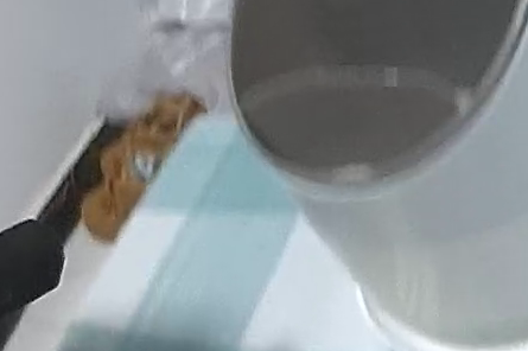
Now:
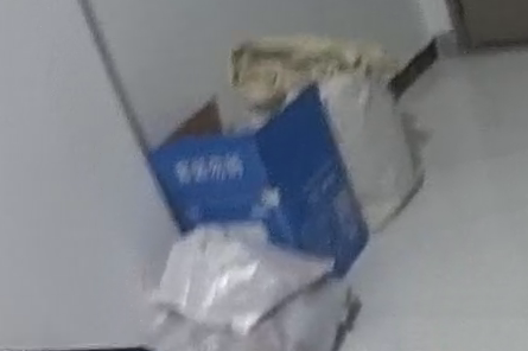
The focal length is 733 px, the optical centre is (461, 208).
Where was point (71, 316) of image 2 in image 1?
[74, 43]
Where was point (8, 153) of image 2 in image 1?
out of view
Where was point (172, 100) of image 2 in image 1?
out of view
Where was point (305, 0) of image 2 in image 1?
out of view
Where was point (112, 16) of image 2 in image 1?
out of view
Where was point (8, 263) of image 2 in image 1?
out of view
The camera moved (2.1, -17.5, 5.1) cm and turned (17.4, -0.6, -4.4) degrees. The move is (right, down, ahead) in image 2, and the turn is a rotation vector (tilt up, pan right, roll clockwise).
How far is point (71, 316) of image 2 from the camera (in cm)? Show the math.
Same point in image 1: (74, 43)
Lens distortion: too large to triangulate
Estimated depth ≈ 114.5 cm
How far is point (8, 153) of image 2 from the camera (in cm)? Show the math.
Same point in image 1: out of view, so can't triangulate
Estimated depth ≈ 104.4 cm
